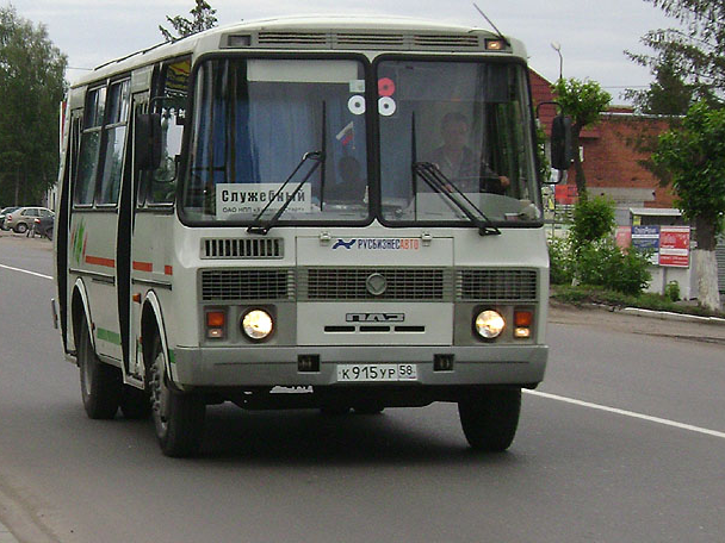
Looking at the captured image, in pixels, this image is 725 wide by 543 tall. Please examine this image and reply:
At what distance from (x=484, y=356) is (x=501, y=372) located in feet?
0.51

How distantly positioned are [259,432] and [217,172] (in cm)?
292

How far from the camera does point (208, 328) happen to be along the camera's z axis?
1007 cm

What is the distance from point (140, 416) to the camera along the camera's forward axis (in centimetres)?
1376

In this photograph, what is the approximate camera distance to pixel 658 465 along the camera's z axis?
10.8 meters

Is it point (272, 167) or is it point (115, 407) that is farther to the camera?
point (115, 407)

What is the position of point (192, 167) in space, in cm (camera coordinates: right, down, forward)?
(-103, -63, 1021)

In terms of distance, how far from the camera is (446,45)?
413 inches

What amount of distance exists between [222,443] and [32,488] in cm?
210

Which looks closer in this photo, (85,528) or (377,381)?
(85,528)

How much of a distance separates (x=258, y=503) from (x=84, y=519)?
3.25ft

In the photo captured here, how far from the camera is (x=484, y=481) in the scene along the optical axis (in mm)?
10031

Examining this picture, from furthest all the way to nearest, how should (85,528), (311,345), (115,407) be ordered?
1. (115,407)
2. (311,345)
3. (85,528)

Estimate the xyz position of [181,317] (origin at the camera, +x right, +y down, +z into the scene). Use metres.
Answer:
(-1.09, 0.28, 10.18)

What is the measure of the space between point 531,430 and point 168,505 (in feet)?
13.3

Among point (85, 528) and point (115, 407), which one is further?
point (115, 407)

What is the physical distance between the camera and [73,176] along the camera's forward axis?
14.1 m

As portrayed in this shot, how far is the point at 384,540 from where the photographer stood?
26.9 ft

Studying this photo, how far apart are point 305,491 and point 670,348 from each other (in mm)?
13651

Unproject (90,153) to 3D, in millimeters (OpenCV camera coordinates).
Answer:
(-2174, -946, 13476)

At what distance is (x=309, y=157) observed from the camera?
1022 cm

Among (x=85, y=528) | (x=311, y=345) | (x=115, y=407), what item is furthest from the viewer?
(x=115, y=407)

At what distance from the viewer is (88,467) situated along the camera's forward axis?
35.6 ft
